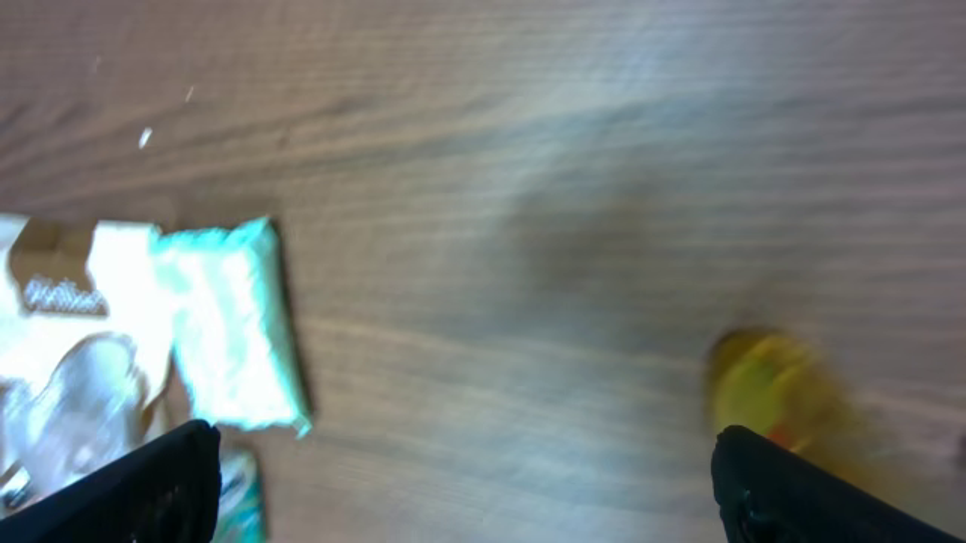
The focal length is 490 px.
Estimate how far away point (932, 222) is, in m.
0.193
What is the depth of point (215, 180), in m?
0.279
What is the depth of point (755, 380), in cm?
21.0
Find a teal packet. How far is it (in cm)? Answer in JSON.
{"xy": [216, 264], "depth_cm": 25.8}
